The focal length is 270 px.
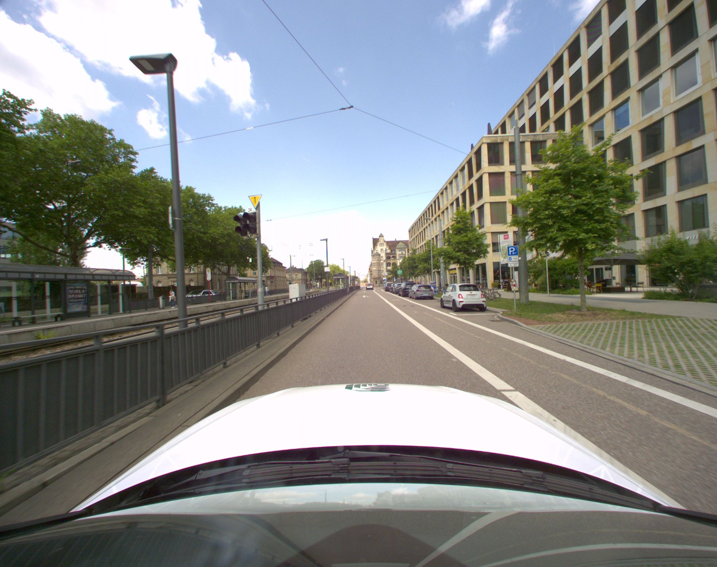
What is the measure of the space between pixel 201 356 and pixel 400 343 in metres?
4.43

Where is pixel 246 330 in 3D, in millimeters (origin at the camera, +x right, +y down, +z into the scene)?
(-2380, 987, 5462)

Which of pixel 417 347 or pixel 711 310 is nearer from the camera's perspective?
pixel 417 347

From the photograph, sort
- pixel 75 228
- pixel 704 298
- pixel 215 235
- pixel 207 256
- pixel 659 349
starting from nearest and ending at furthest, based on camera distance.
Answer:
pixel 659 349 < pixel 704 298 < pixel 75 228 < pixel 215 235 < pixel 207 256

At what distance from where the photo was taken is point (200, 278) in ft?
194

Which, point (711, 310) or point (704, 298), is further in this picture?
point (704, 298)

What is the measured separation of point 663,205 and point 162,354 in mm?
36243

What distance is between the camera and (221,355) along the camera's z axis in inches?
176

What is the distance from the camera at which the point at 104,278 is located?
16.2m

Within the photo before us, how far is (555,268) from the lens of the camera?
2213 cm

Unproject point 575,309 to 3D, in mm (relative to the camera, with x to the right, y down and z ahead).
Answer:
(9574, 1236, 12117)

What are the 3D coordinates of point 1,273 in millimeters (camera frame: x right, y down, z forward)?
(-15588, -362, 11555)

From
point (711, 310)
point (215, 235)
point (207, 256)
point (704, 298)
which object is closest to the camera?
point (711, 310)

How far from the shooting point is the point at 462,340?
23.3 feet

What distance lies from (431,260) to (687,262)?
81.2ft

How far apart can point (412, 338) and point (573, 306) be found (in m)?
10.7

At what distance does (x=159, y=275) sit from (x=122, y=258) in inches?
994

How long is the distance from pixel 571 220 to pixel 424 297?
1494cm

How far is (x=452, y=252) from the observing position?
79.9ft

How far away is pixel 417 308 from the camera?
1619 cm

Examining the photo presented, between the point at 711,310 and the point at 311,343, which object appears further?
the point at 711,310

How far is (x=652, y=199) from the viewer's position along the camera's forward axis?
24.2 meters

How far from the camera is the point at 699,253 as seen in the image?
40.5 feet
